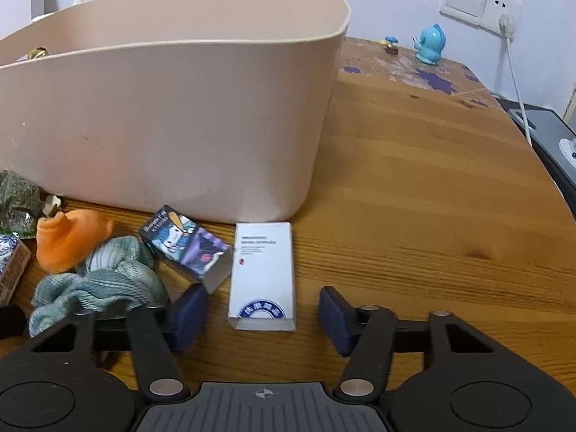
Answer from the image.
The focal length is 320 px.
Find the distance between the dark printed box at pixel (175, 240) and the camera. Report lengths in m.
About 0.165 m

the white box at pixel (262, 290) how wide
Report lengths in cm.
About 3.1 cm

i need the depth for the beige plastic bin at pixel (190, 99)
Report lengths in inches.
About 4.9 in

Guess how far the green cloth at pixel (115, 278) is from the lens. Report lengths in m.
About 0.130 m

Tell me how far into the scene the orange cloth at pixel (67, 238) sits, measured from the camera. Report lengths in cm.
About 14.2 cm

